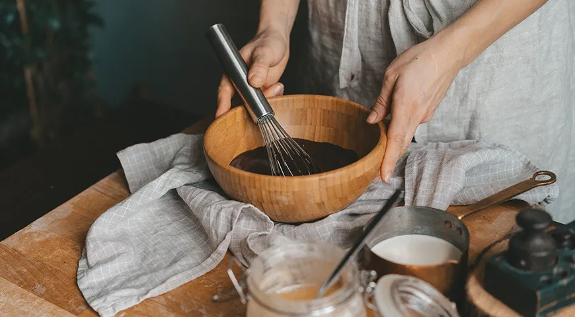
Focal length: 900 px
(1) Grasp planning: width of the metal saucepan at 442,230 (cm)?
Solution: Around 11.4 cm, I'd say.
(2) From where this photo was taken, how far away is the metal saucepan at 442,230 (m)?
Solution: Somewhere near 1.073 m.
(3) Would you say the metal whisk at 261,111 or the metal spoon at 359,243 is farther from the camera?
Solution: The farther one is the metal whisk.
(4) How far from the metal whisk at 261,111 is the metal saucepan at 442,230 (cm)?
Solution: Somewhere around 31.0 cm.
